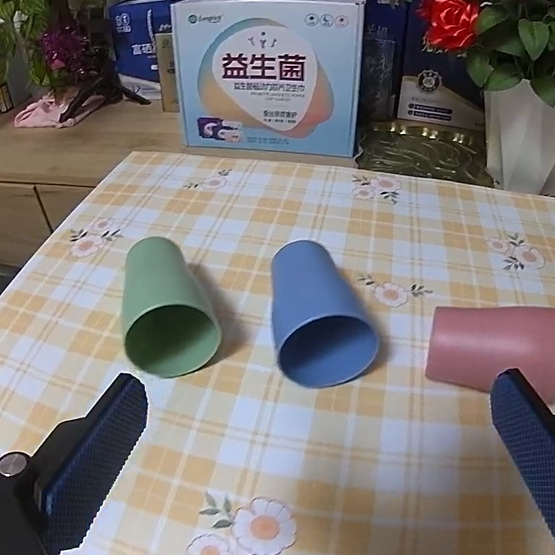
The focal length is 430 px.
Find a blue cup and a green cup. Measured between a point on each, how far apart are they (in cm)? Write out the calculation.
Blue cup: pixel (325, 336), depth ≈ 32.7 cm
Green cup: pixel (171, 327), depth ≈ 32.2 cm
Offset across the image ≈ 12.2 cm
Depth offset = 32.7 - 32.2 = 0.5 cm
Straight-line distance = sqrt(offset across the image^2 + depth offset^2) = sqrt(12.2^2 + 0.5^2) = 12.2 cm
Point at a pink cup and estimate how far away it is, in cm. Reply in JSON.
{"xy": [475, 343], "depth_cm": 27.2}
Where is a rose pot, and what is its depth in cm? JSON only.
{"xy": [533, 139], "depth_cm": 49.4}
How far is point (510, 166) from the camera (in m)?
0.545
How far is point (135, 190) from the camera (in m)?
0.499
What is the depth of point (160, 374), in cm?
29.5
